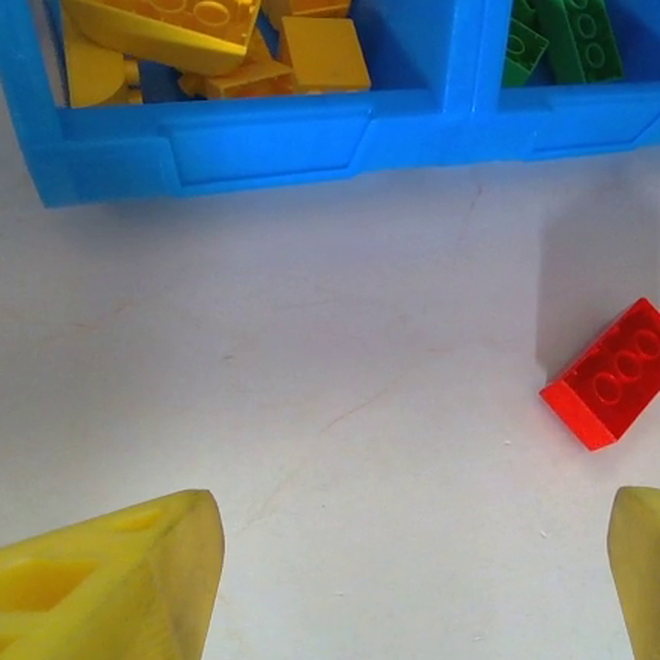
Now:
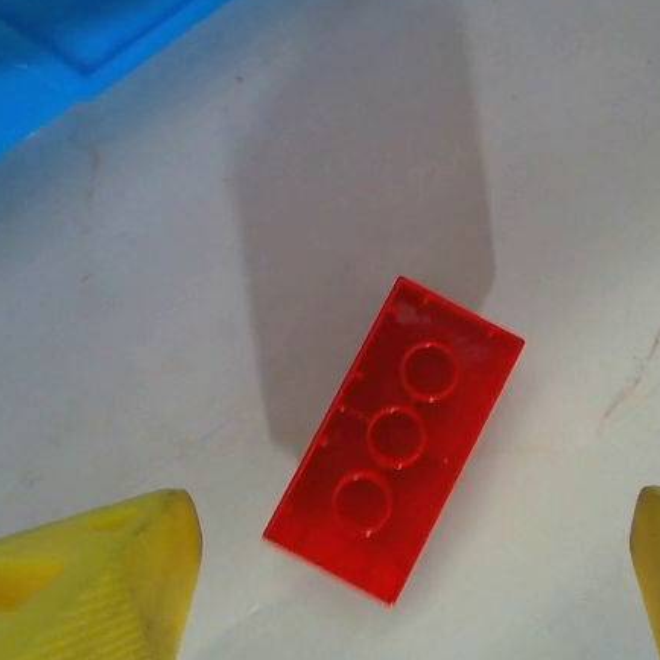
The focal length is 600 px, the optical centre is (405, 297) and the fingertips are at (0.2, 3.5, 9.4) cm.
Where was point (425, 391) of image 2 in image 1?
[644, 352]
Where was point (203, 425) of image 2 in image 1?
[502, 335]
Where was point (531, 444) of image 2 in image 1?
out of view
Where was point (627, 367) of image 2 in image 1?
out of view
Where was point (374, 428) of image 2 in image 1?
[618, 357]
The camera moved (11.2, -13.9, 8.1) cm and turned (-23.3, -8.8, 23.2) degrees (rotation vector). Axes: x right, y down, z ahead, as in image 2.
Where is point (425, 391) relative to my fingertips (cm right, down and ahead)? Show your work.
Same point in image 1: (644, 352)
Lens distortion: small
With the camera's turn undone = (644, 352) rotated by (23.3, 8.8, -23.2) degrees = (733, -39)
Shift in y = -39 − 391 = -430 px
Pixels from centre = -39 − 297 = -336 px
Depth = (focal length × move down − pixels from centre × move ahead) ÷ shift = (600 × (-13.9) − (-336) × 8.1) ÷ (-430) = (-8340 − (-2721.6)) ÷ (-430) = -5618.4 ÷ (-430) = 13.1 cm
Right of the camera = (x − centre x) × depth ÷ focal length = (425 − 405) × 13.1 ÷ 600 = 0.4 cm
Down from the camera = (y − centre y) × depth ÷ focal length = (391 − 297) × 13.1 ÷ 600 = 2.1 cm
Offset = (right, down, depth) − fingertips = (0.4, 2.1, 13.1) − (0.2, 3.5, 9.4) = (0.2, -1.4, 3.7) cm
Between the fingers? no
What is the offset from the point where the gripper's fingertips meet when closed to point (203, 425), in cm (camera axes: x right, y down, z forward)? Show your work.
Same point in image 1: (502, 335)
Lens distortion: small
With the camera's turn undone = (502, 335) rotated by (23.3, 8.8, -23.2) degrees = (565, 17)
Shift in y = 17 − 425 = -408 px
Pixels from centre = 17 − 297 = -280 px
Depth = (focal length × move down − pixels from centre × move ahead) ÷ shift = (600 × (-13.9) − (-280) × 8.1) ÷ (-408) = (-8340 − (-2268)) ÷ (-408) = -6072 ÷ (-408) = 14.9 cm
Right of the camera = (x − centre x) × depth ÷ focal length = (203 − 405) × 14.9 ÷ 600 = -5.0 cm
Down from the camera = (y − centre y) × depth ÷ focal length = (425 − 297) × 14.9 ÷ 600 = 3.2 cm
Offset = (right, down, depth) − fingertips = (-5.0, 3.2, 14.9) − (0.2, 3.5, 9.4) = (-5.2, -0.3, 5.5) cm
Between the fingers? no
